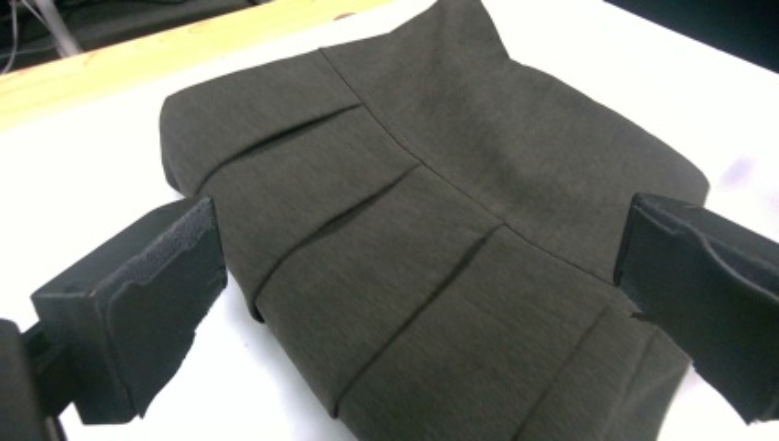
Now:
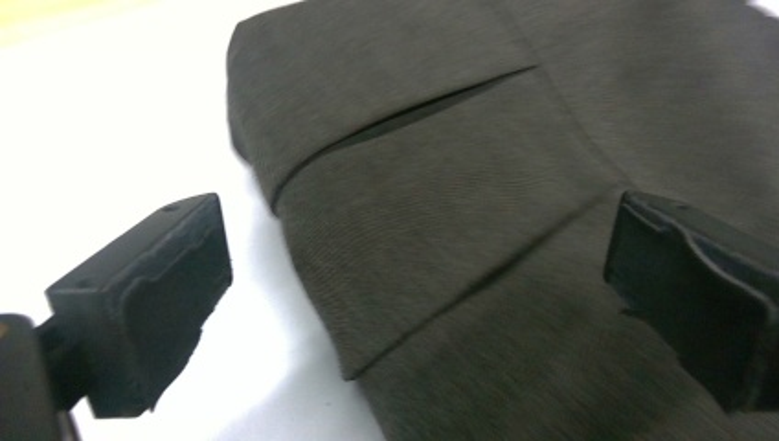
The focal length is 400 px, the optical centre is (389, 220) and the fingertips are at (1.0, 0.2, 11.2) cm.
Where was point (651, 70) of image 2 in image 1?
[436, 99]
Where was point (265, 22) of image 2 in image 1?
[184, 95]
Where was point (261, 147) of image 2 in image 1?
[184, 169]
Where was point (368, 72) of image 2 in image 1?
[252, 115]
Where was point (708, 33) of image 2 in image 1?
[465, 75]
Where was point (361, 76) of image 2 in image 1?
[247, 118]
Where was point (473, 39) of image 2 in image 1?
[319, 91]
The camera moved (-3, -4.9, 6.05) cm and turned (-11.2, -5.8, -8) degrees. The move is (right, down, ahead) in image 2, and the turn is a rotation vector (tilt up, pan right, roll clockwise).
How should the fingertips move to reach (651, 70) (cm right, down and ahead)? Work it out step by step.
Match in image 1: (436, 99)
Lens distortion: small
With the camera's turn undone = (436, 99) rotated by (11.2, 5.8, 8) degrees = (508, 16)
Parallax in x = 508 - 651 = -143 px
Pixels from centre = 508 - 389 = 119 px
Depth = (focal length · move right - pixels from centre · move ahead) / parallax = (400 · (-3) - 119 · 6.05) / (-143) = (-1200 - 719.95) / (-143) = -1919.95 / (-143) = 13.4 cm
Right of the camera = (x - centre x) · depth / focal length = (651 - 389) · 13.4 / 400 = 8.8 cm
Down from the camera = (y - centre y) · depth / focal length = (70 - 220) · 13.4 / 400 = -5.0 cm
Offset = (right, down, depth) - fingertips = (8.8, -5.0, 13.4) - (1.0, 0.2, 11.2) = (7.8, -5.2, 2.2) cm
Between the fingers? no
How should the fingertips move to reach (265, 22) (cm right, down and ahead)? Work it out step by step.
Match in image 1: (184, 95)
Lens distortion: small
With the camera's turn undone = (184, 95) rotated by (11.2, 5.8, 8) degrees = (242, -16)
Parallax in y = -16 - 22 = -38 px
Pixels from centre = -16 - 220 = -236 px
Depth = (focal length · move down - pixels from centre · move ahead) / parallax = (400 · (-4.9) - (-236) · 6.05) / (-38) = (-1960 - (-1427.8)) / (-38) = -532.2 / (-38) = 14.0 cm
Right of the camera = (x - centre x) · depth / focal length = (265 - 389) · 14.0 / 400 = -4.3 cm
Down from the camera = (y - centre y) · depth / focal length = (22 - 220) · 14.0 / 400 = -6.9 cm
Offset = (right, down, depth) - fingertips = (-4.3, -6.9, 14.0) - (1.0, 0.2, 11.2) = (-5.3, -7.1, 2.8) cm
Between the fingers? no
